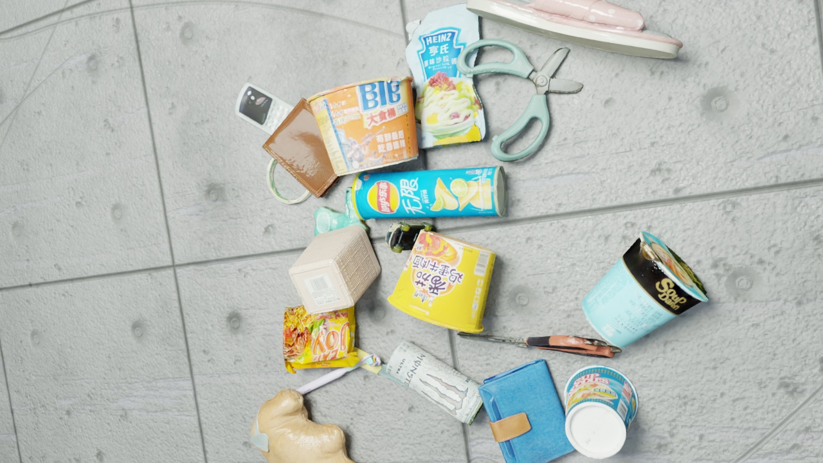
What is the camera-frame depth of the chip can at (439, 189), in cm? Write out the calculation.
Edge pixels: (352, 195), (507, 190)
Actual span parallel to the image plane ~ 21.8 cm
Span in the image = sqrt((507 - 352)**2 + (195 - 190)**2) = 155 px
Focal length ~ 590 px
Distance = focal length * actual span / span in the image = 590 * 21.8 / 155 = 83.0 cm
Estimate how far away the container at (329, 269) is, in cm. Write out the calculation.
Edge pixels: (294, 287), (375, 255)
Actual span parallel to the image plane ~ 12.8 cm
Span in the image = sqrt((375 - 294)**2 + (287 - 255)**2) = 87 px
Distance = focal length * actual span / span in the image = 590 * 12.8 / 87 = 86.8 cm
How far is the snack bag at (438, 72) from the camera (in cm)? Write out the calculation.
Edge pixels: (442, 8), (451, 144)
Actual span parallel to the image plane ~ 19.2 cm
Span in the image = sqrt((451 - 442)**2 + (144 - 8)**2) = 136 px
Distance = focal length * actual span / span in the image = 590 * 19.2 / 136 = 83.3 cm
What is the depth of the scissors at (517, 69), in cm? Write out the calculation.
Edge pixels: (481, 39), (529, 156)
Actual span parallel to the image plane ~ 16.9 cm
Span in the image = sqrt((529 - 481)**2 + (156 - 39)**2) = 126 px
Distance = focal length * actual span / span in the image = 590 * 16.9 / 126 = 79.1 cm
